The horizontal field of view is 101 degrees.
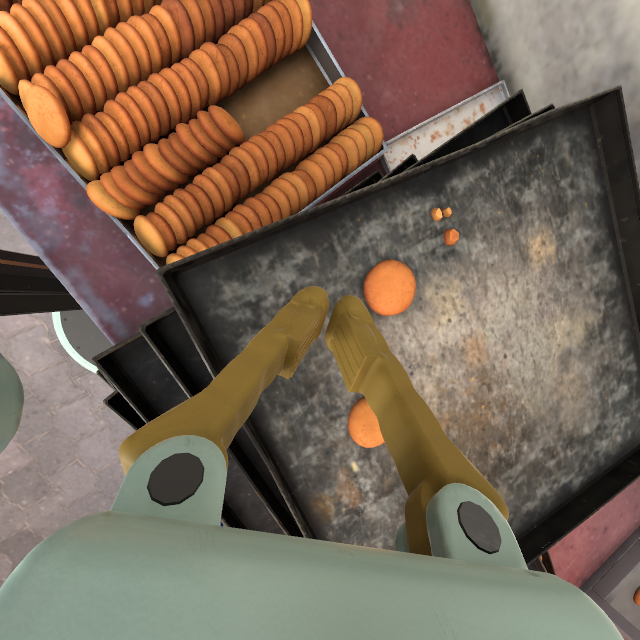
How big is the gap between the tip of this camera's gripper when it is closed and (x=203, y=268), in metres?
0.109

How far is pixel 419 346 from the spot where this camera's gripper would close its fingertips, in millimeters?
137

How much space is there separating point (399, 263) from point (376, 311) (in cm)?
4.4

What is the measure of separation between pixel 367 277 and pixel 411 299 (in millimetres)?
43

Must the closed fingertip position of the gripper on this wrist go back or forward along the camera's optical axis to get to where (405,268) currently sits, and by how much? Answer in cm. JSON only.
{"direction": "forward", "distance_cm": 8.2}

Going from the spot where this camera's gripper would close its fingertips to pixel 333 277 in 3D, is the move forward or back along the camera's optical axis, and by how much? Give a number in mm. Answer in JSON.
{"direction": "forward", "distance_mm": 78}

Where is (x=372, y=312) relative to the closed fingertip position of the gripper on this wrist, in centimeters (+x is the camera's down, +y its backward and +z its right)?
(-0.3, -8.9, 4.1)

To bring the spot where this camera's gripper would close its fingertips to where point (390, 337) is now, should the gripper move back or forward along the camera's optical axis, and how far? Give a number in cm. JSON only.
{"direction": "forward", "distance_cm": 9.5}

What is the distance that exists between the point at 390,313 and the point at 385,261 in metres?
0.043

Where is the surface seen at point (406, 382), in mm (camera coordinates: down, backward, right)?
(23, -94, 31)

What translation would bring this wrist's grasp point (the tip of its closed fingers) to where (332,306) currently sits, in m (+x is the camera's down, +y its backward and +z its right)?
(-0.008, -0.080, 0.007)

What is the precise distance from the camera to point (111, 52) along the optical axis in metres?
0.256

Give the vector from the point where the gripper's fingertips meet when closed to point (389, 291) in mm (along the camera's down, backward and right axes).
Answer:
(-20, -78, 53)

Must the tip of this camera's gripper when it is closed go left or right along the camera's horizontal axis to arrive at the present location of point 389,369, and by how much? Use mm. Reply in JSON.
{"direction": "right", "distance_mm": 22}

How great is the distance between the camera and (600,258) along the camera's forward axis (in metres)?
0.280

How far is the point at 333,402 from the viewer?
0.223m

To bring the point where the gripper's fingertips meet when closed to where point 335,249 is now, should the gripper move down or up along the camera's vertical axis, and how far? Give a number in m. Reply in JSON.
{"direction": "up", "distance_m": 0.054}

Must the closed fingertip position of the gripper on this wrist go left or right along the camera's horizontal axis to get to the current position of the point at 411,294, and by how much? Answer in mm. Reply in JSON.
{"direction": "right", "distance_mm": 73}

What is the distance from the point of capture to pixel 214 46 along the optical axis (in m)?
0.274

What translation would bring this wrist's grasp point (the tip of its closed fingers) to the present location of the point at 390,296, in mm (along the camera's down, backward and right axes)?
(-16, -78, 54)
